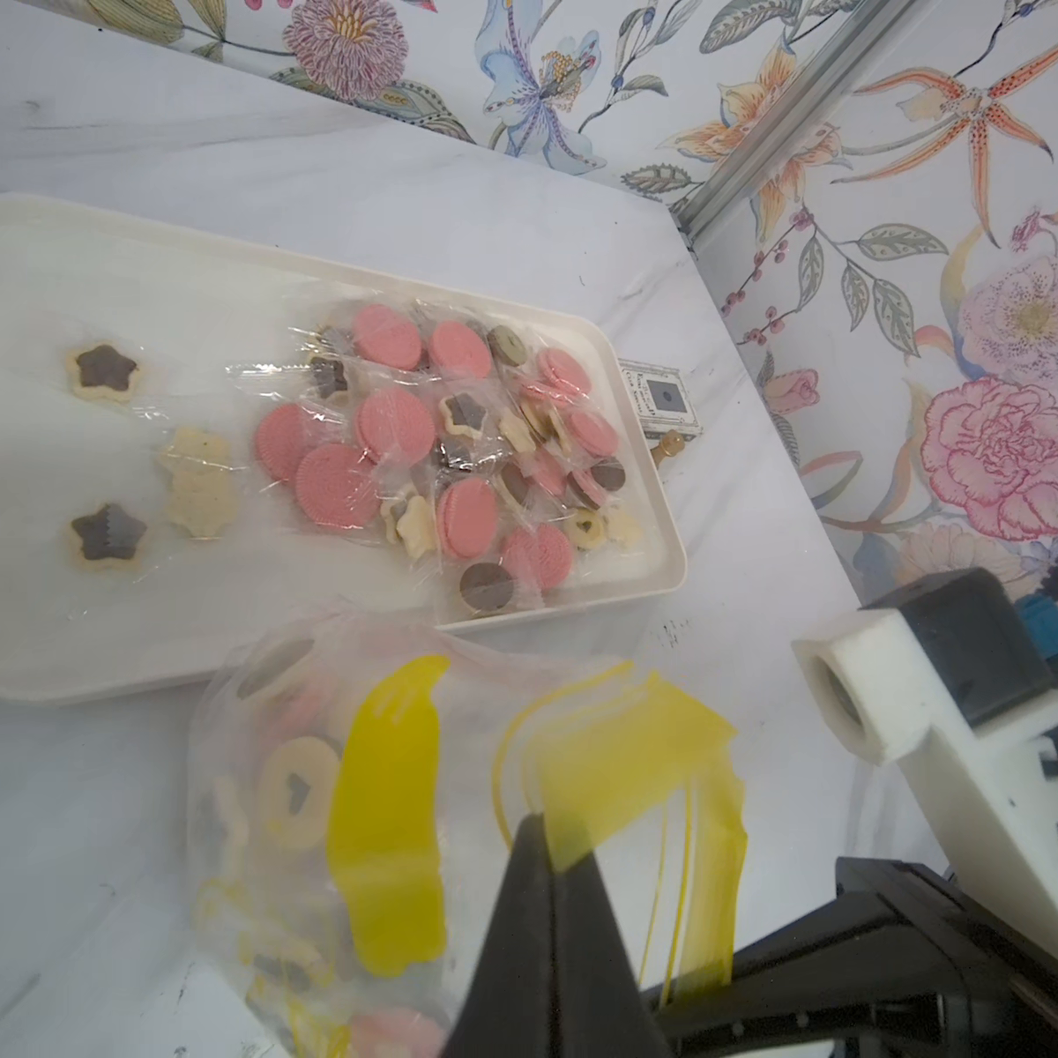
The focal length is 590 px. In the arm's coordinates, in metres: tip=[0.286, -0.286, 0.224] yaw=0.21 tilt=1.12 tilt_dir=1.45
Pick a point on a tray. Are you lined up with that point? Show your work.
Tray: at (55, 637)
Spot straight below the gripper: (271, 887)
Error right in the image ≈ -0.100 m
Error up in the image ≈ 0.079 m
Image right, in the arm's axes = (cos(yaw), sin(yaw)) = (cos(0.21), sin(0.21)) = (0.978, 0.208)
Image up, in the arm's axes = (-sin(yaw), cos(yaw)) = (-0.208, 0.978)
Move = error right × image right + error up × image up = -0.100 × (0.978, 0.208) + 0.079 × (-0.208, 0.978) = (-0.114, 0.056) m
New position = tip + move = (0.286, -0.286) + (-0.114, 0.056) = (0.172, -0.230) m
Distance to move = √((-0.114)² + 0.056²) = 0.127 m
Lined up (within 0.02 m)? 0.127 ≥ 0.02, so no
